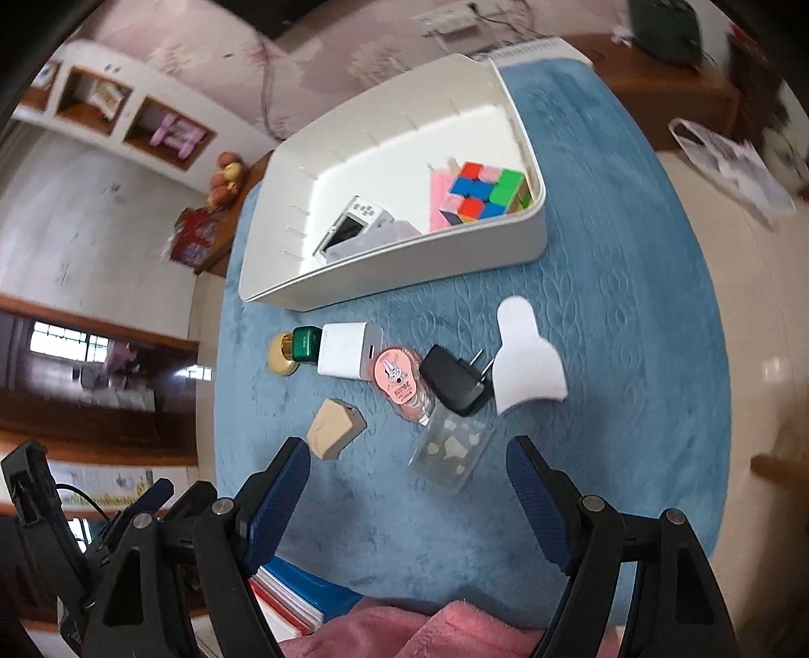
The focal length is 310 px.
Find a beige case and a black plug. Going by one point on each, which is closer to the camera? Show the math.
Beige case: pixel (336, 428), depth ≈ 28.0 cm
Black plug: pixel (455, 387), depth ≈ 23.0 cm
Comparison: 23.0 < 28.0
Closer to the camera: black plug
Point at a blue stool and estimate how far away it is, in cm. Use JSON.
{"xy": [304, 592], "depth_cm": 57.9}
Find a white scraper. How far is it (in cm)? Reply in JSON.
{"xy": [526, 367], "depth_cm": 20.9}
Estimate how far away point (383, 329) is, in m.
0.30
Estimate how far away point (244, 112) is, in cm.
80.5
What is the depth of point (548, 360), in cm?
20.3
